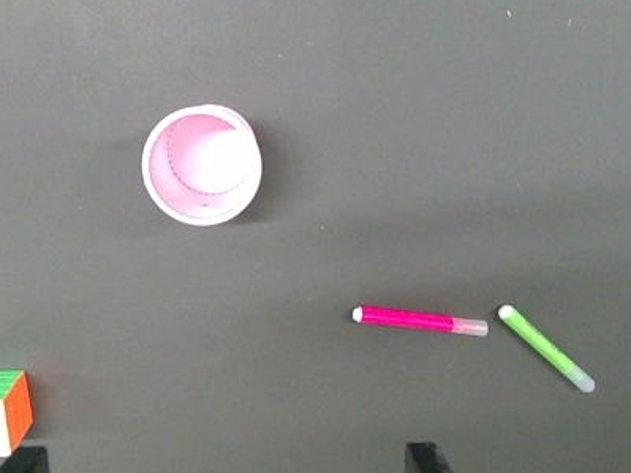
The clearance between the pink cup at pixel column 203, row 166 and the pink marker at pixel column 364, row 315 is 0.161 m.
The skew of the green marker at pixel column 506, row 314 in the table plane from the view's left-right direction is 42 deg.
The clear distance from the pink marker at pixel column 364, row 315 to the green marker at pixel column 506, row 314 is 0.014 m.
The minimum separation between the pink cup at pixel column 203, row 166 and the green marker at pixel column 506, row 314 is 0.273 m.
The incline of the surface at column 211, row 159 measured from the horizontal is 2 deg.
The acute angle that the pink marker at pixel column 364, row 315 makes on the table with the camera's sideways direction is 9 deg.
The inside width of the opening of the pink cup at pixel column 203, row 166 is 0.082 m.
